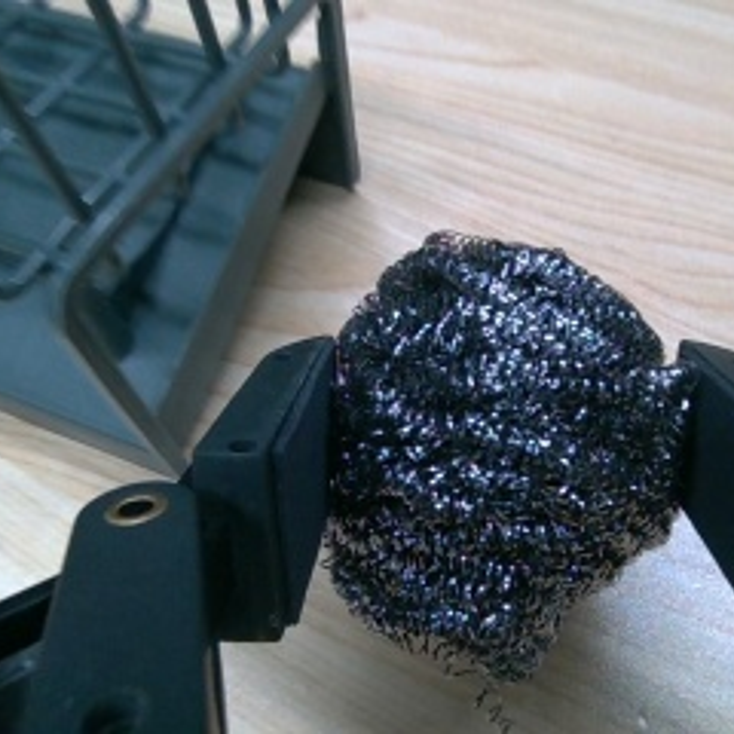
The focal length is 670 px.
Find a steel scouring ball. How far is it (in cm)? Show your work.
Position in the image: (512, 396)
Opposite edges: (480, 672), (527, 247)
Span in the image = √((527 - 480)² + (672 - 247)²) = 428 px
Physical span ≈ 5.5 cm
Distance = focal length · physical span / span in the image = 670 · 5.5 / 428 = 8.6 cm
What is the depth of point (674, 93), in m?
0.208
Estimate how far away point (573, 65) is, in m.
0.215
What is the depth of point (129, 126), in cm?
14.1
